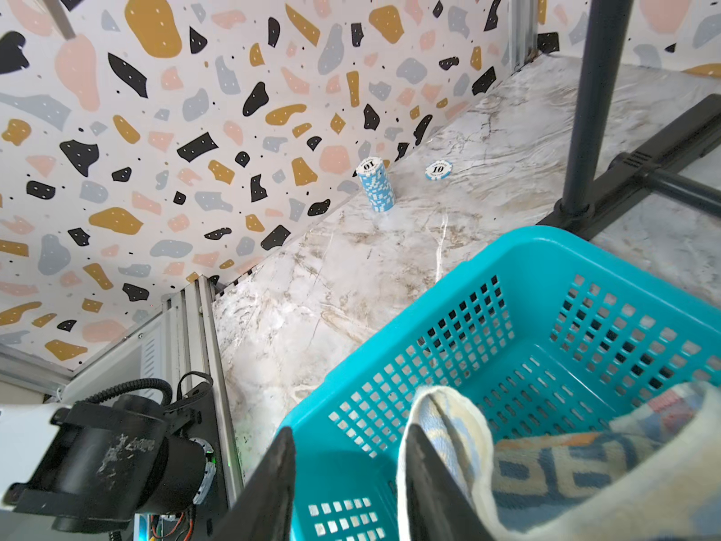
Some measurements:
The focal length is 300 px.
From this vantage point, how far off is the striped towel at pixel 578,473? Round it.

~0.19 metres.

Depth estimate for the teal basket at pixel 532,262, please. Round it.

~0.24 metres.

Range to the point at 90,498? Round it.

~0.21 metres.

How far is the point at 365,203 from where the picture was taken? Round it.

~0.50 metres.

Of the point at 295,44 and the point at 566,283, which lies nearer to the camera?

The point at 566,283.

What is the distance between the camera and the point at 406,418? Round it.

~0.26 metres.

